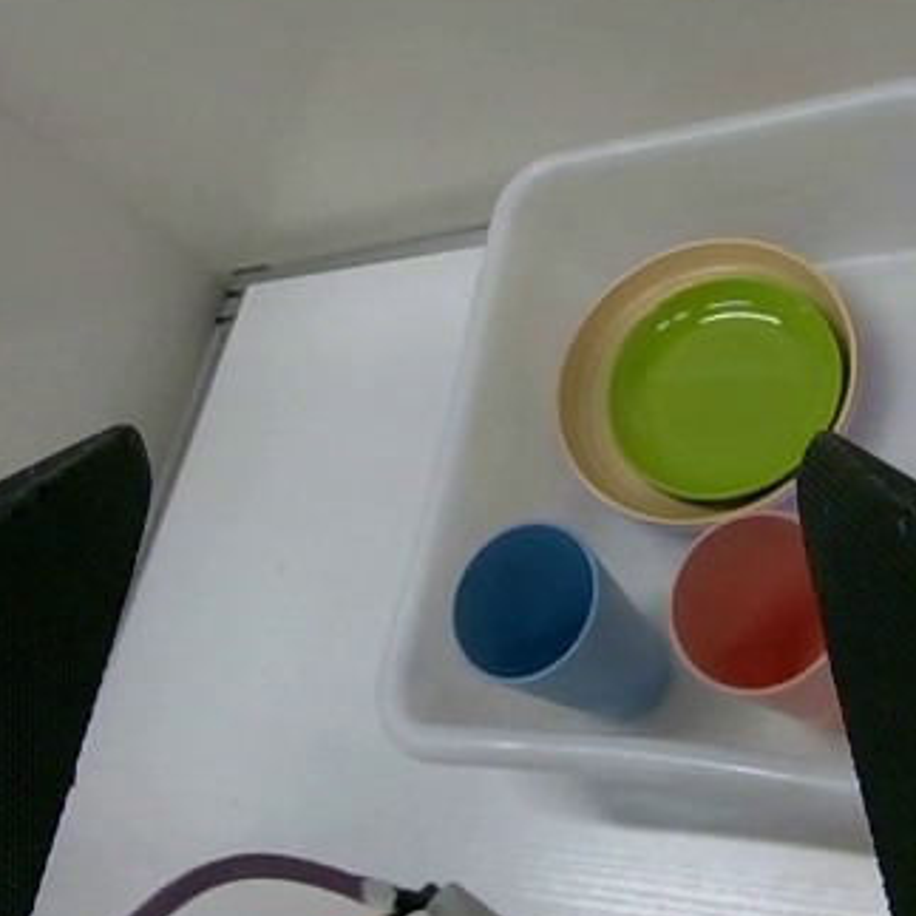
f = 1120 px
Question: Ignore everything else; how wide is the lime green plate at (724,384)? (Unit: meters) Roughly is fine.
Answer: 0.15 m.

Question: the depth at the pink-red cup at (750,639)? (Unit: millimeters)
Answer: 532 mm.

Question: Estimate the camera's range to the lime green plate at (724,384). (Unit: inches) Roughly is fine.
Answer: 28 in.

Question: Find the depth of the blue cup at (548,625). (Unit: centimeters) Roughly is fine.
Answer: 62 cm.

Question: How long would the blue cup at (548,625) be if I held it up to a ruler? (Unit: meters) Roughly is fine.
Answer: 0.13 m.

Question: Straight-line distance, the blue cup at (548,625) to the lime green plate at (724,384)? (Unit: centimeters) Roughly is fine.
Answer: 19 cm.

